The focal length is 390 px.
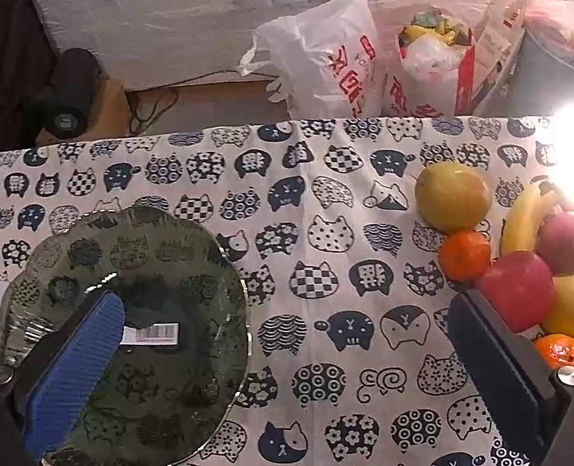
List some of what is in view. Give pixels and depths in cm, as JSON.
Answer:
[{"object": "green plate", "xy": [184, 253], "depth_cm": 37.3}]

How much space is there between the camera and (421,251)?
0.35 metres

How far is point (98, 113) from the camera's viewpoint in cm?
84.9

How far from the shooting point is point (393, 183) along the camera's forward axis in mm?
392

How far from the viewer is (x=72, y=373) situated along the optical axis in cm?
8.4

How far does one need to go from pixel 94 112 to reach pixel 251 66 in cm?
42.1

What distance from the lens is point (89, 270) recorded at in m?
0.37

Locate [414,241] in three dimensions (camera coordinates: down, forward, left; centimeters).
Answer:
(1.0, 35.6, -11.9)

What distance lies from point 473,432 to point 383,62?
0.78 metres

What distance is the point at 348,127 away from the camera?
1.352 feet

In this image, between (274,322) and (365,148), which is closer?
(274,322)

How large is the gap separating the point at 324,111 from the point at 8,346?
70.0cm

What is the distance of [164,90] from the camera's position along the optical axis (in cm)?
99.9

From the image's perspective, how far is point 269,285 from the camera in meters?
0.34

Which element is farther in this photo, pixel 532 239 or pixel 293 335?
pixel 532 239

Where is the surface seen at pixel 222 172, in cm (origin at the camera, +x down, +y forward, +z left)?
(-6.3, 40.8, 6.8)

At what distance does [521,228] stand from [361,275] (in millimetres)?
170

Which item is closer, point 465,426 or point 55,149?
point 465,426
